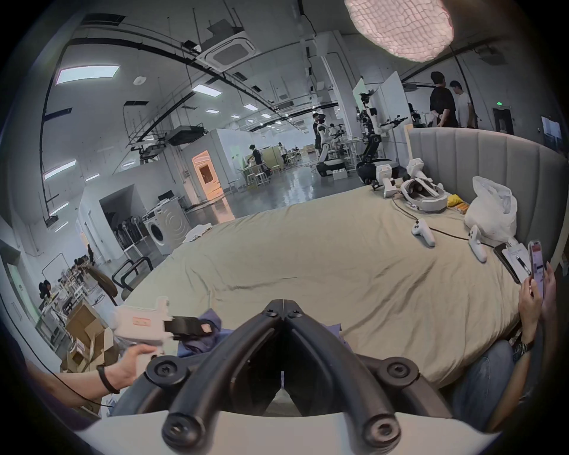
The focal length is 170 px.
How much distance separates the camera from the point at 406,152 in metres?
2.319

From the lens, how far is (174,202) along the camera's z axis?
8.212 ft

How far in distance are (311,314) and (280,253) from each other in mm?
344

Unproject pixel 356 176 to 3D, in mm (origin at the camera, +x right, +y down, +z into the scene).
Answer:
(1528, -1102, 3282)

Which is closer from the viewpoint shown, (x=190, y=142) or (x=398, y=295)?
(x=398, y=295)

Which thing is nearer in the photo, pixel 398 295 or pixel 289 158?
pixel 398 295

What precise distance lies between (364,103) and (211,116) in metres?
7.007

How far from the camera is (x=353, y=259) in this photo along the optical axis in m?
0.526

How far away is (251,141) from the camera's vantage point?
6.983 meters

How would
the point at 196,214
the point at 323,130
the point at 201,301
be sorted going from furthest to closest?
the point at 196,214
the point at 323,130
the point at 201,301

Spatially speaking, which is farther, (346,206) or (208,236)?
(208,236)

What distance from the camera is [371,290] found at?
1.290ft

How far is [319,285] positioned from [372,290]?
0.157m

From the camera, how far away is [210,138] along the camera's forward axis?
627.5cm

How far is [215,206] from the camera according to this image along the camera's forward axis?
5.486 meters

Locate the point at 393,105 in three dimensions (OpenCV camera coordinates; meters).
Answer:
(1.908, -2.151, 2.034)

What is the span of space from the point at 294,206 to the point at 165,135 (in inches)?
311.63

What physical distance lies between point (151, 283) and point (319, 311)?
1046mm

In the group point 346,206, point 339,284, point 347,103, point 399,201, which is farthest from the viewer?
point 347,103

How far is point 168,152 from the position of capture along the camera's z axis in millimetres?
6142

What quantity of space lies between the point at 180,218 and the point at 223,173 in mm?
4980

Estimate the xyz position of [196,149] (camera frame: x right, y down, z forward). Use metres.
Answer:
(-4.098, -3.645, 6.611)

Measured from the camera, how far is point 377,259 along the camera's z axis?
0.484 metres
